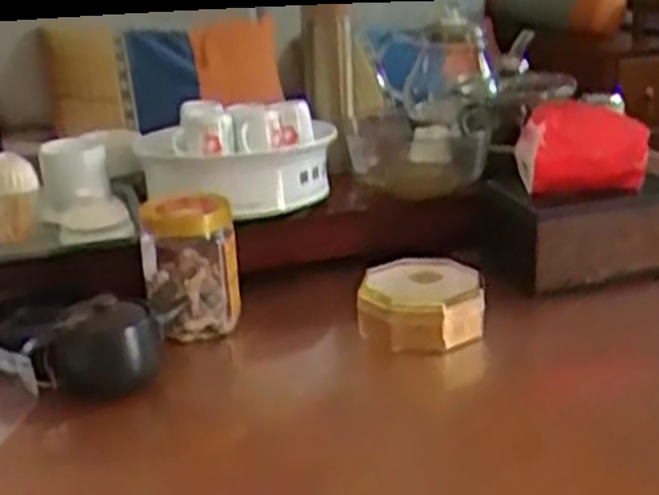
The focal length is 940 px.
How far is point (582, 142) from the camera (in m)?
1.024
